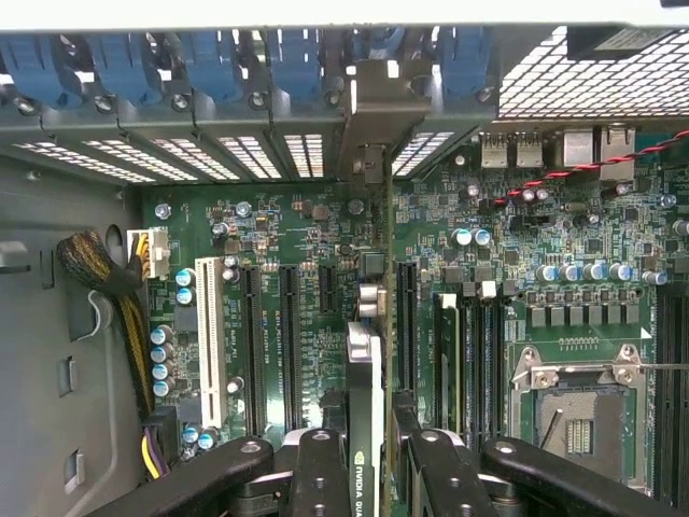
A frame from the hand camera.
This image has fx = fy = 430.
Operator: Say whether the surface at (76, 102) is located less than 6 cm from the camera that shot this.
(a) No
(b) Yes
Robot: a
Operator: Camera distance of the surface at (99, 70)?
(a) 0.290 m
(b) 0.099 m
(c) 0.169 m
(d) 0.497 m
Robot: b
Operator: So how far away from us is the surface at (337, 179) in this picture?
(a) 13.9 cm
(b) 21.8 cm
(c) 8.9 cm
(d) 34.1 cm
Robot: b
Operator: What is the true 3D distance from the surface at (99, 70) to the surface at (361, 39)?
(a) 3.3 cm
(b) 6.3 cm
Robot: b
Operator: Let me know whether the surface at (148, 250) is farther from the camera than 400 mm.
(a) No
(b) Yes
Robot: a
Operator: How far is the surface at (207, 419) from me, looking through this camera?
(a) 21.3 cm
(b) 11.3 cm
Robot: a
